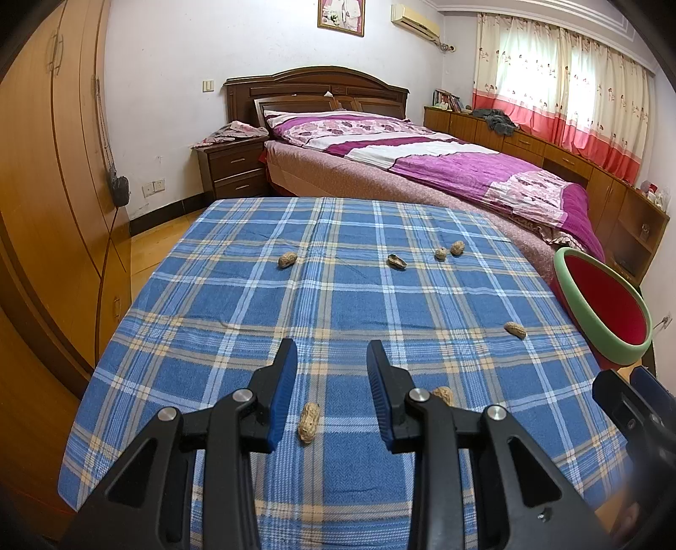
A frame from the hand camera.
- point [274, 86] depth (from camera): 1588 millimetres
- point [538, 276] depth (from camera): 312 millimetres
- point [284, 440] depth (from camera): 154 millimetres
